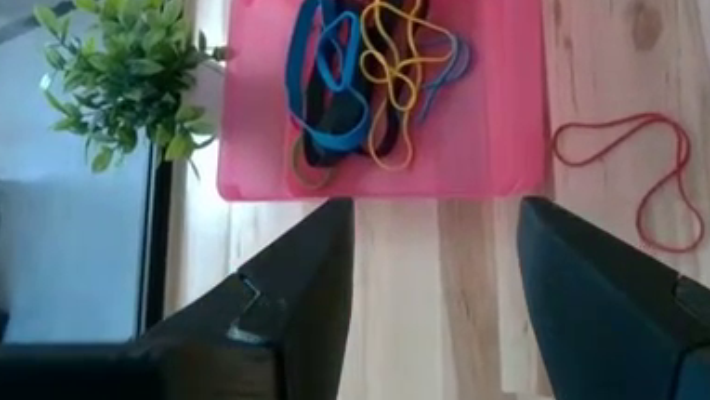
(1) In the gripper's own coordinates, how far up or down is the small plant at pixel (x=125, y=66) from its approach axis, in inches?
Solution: Down 2.4 inches
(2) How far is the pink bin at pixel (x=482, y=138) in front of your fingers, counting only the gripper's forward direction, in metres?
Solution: 0.294 metres
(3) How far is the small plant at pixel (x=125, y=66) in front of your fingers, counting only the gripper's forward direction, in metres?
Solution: 0.358 metres
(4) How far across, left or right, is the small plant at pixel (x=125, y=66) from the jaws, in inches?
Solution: Left 8.7 inches
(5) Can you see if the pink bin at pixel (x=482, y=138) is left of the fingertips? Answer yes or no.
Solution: No
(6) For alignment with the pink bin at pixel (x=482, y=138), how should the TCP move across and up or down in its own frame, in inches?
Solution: Right 2.0 inches and down 3.8 inches
